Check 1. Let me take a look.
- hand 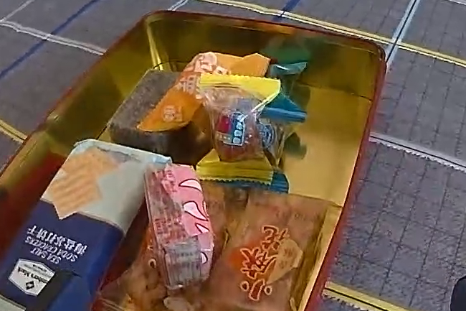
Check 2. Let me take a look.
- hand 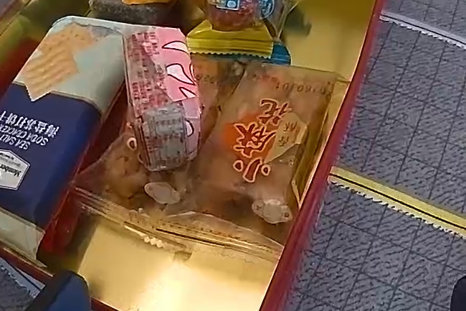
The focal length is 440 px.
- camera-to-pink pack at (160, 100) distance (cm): 14.8
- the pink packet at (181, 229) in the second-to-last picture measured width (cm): 2.5
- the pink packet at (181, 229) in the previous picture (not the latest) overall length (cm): 5.5
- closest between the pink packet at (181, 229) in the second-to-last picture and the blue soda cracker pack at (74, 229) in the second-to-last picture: pink packet
